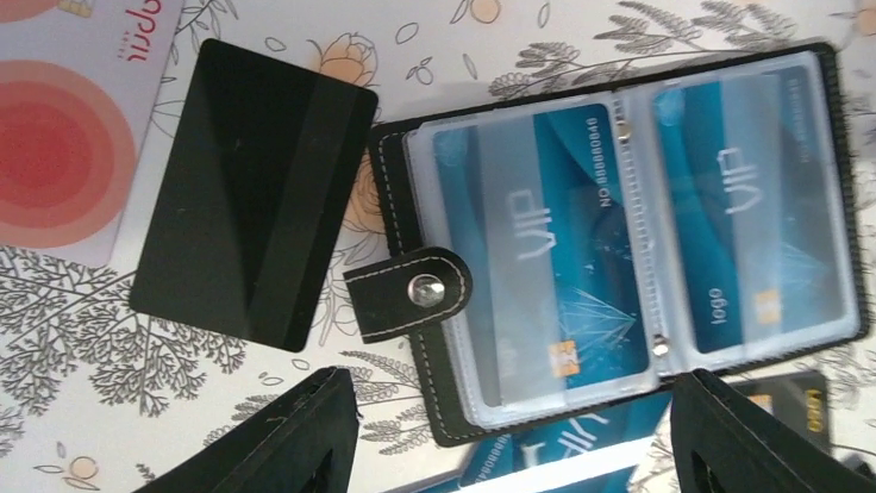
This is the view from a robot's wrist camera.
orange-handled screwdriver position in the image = Not visible.
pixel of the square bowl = No square bowl visible.
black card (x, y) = (250, 194)
